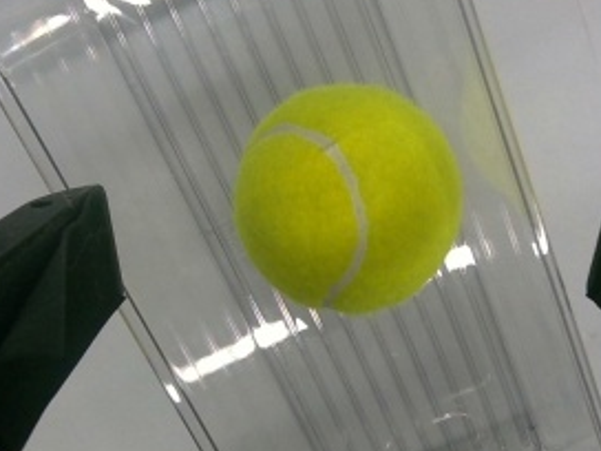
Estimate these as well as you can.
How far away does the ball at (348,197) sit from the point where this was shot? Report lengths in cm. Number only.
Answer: 12.1
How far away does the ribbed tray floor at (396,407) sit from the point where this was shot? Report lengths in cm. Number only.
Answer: 20.0
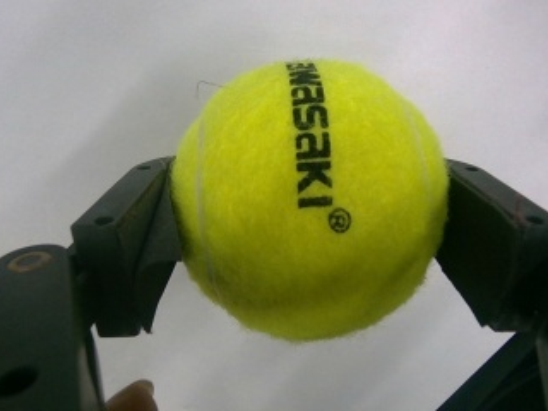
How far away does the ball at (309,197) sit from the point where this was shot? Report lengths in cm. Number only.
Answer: 6.2
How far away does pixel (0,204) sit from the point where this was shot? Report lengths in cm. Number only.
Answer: 14.9
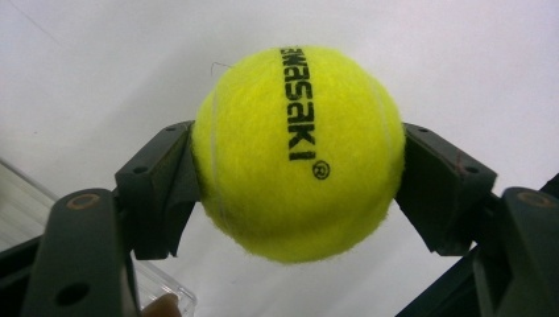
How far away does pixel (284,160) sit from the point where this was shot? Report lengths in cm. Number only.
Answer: 6.3
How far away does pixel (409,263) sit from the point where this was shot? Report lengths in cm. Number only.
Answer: 20.4
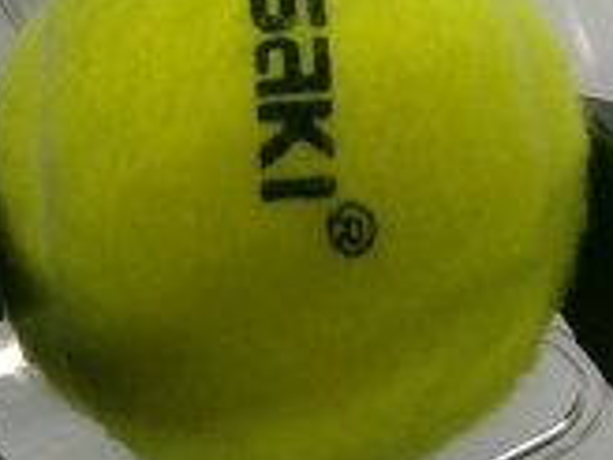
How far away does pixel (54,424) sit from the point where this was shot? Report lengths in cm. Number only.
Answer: 17.9
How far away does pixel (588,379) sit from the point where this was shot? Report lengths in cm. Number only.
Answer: 19.7
